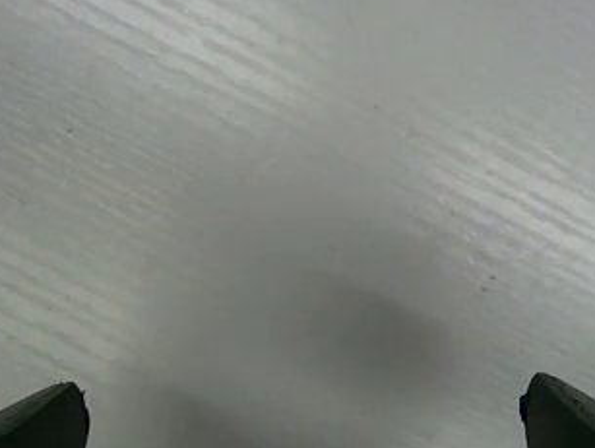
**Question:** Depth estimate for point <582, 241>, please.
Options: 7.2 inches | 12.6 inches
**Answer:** 7.2 inches

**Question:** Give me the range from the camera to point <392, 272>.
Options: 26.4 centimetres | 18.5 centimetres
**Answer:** 18.5 centimetres

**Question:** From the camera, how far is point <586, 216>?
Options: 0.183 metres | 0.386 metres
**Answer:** 0.183 metres

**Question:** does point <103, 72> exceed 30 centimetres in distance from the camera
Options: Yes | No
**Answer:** No

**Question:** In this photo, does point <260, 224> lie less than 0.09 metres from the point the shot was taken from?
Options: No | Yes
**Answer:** No

